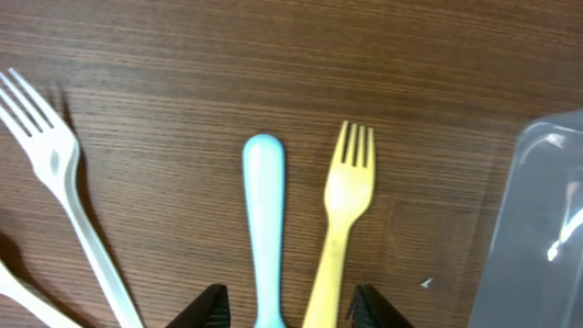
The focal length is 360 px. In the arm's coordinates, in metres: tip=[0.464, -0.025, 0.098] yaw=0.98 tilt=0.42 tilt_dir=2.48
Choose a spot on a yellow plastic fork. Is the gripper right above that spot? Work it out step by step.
Yellow plastic fork: pixel (351, 172)
Spot straight below the gripper: (286, 227)
Gap right in the image ≈ 0.035 m
Gap up in the image ≈ 0.033 m
Image right, in the arm's axes = (cos(yaw), sin(yaw)) = (cos(0.98), sin(0.98)) = (0.557, 0.830)
Image up, in the arm's axes = (-sin(yaw), cos(yaw)) = (-0.830, 0.557)
Move = gap right · image right + gap up · image up = 0.035 · (0.557, 0.830) + 0.033 · (-0.830, 0.557) = (-0.008, 0.047) m
New position = tip + move = (0.464, -0.025) + (-0.008, 0.047) = (0.456, 0.022) m
Length of the move = √((-0.008)² + 0.047²) = 0.048 m
Lined up (within 0.02 m)? 0.048 ≥ 0.02, so no
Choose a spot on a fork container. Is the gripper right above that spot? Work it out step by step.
Fork container: pixel (569, 239)
Spot straight below the gripper: (286, 227)
Gap right in the image ≈ 0.169 m
Gap up in the image ≈ -0.007 m
Image right, in the arm's axes = (cos(yaw), sin(yaw)) = (cos(0.98), sin(0.98)) = (0.557, 0.830)
Image up, in the arm's axes = (-sin(yaw), cos(yaw)) = (-0.830, 0.557)
Move = gap right · image right + gap up · image up = 0.169 · (0.557, 0.830) + (-0.007) · (-0.830, 0.557) = (0.100, 0.136) m
New position = tip + move = (0.464, -0.025) + (0.100, 0.136) = (0.564, 0.111) m
Length of the move = √(0.100² + 0.136²) = 0.169 m
Lined up (within 0.02 m)? 0.169 ≥ 0.02, so no
